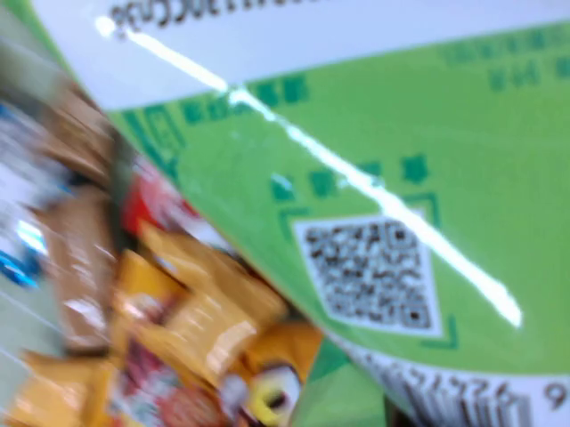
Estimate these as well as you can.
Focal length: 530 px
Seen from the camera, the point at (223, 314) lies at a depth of 363 mm.
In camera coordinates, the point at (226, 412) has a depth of 365 mm.
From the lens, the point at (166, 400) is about 381 mm away.
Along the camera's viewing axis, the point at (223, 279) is 369 mm out.
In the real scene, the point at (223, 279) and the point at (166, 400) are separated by 96 mm, point to point.
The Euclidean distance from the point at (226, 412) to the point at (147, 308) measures 91 mm.
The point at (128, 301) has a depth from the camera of 389 mm.
